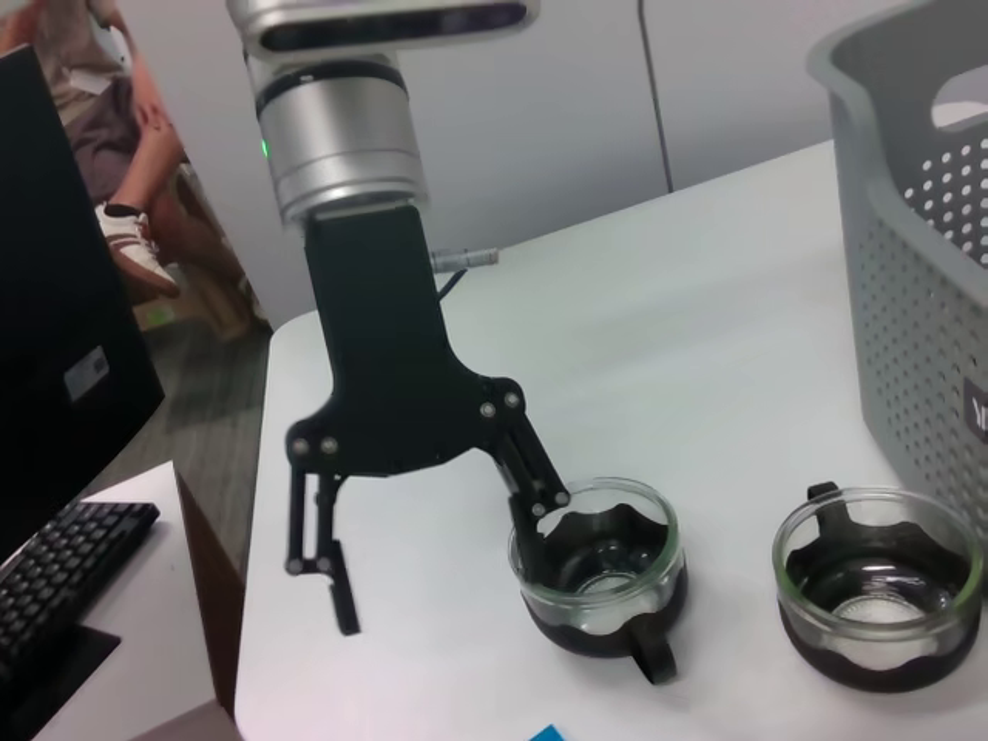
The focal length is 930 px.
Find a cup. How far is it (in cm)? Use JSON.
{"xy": [609, 601], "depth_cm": 38.1}
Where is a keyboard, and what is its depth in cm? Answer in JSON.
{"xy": [59, 571], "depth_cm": 85.8}
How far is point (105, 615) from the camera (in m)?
0.839
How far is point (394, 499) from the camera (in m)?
0.534
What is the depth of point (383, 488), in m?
0.544
